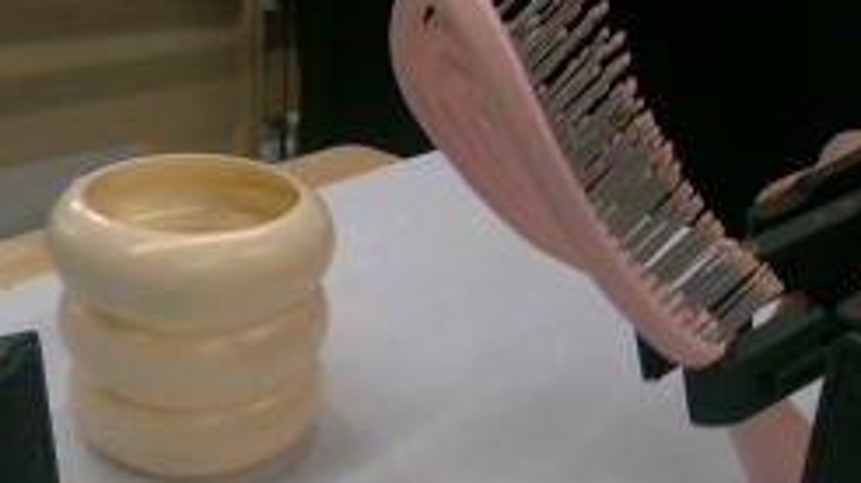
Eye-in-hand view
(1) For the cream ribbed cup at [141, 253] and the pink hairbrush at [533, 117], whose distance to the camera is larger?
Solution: The cream ribbed cup.
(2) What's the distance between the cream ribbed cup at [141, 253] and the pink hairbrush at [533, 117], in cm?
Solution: 14.1 cm.
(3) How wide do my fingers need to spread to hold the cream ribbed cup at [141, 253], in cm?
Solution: 9.8 cm.
